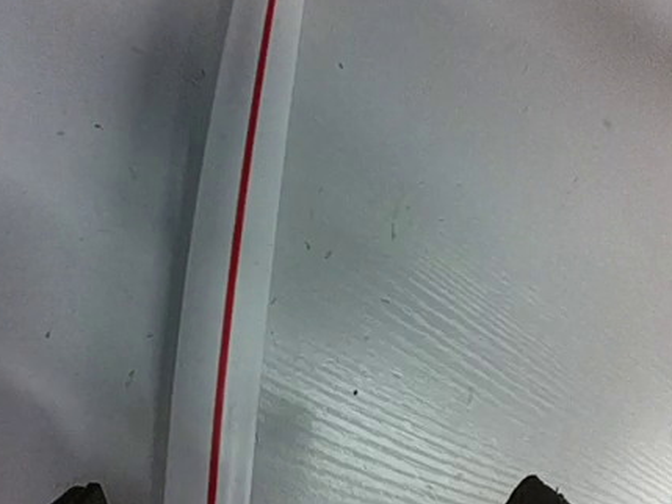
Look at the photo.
In the real scene, point (254,393) and point (420,85) are separated by 132mm, point to point.
In the real scene, point (599,484) and point (174,496) are separated by 172mm, point to point.
In the real scene, point (608,318) and point (469,172) are separated by 90mm, point to point.
The photo places point (420,85) at a depth of 203mm.
The z-distance from the camera to point (469,172) is 202mm.
Checking point (599,484) against point (235,467), the farther from the camera turns out to be point (599,484).
In camera coordinates, point (608,318) has a depth of 211mm.
